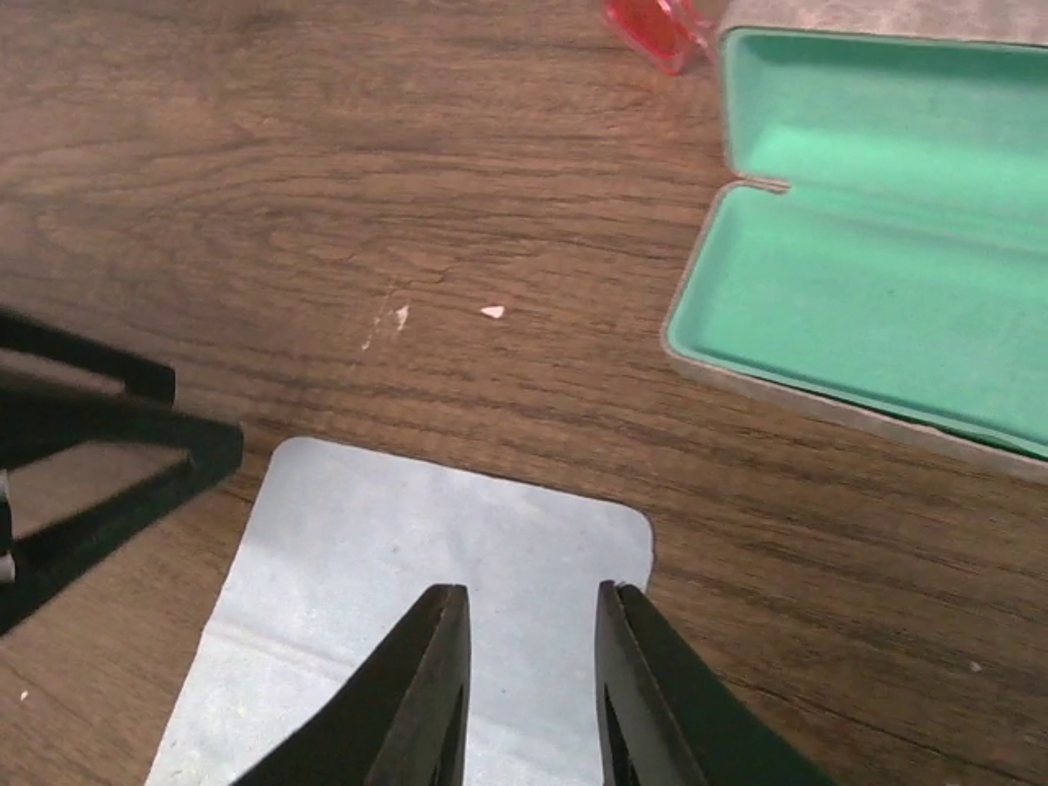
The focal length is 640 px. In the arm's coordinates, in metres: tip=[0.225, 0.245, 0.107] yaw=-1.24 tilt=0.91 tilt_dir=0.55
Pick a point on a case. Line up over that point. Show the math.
Case: pixel (863, 290)
Going straight down, the gripper lands at: (624, 655)
Error right in the image ≈ 0.082 m
Error up in the image ≈ 0.104 m
Image right, in the arm's axes = (cos(yaw), sin(yaw)) = (cos(-1.24), sin(-1.24)) = (0.325, -0.946)
Image up, in the arm's axes = (-sin(yaw), cos(yaw)) = (0.946, 0.325)
Move = error right × image right + error up × image up = 0.082 × (0.325, -0.946) + 0.104 × (0.946, 0.325) = (0.125, -0.044) m
New position = tip + move = (0.225, 0.245) + (0.125, -0.044) = (0.350, 0.201) m
Length of the move = √(0.125² + (-0.044)²) = 0.133 m
Lined up already (within 0.02 m)? 0.133 ≥ 0.02, so no
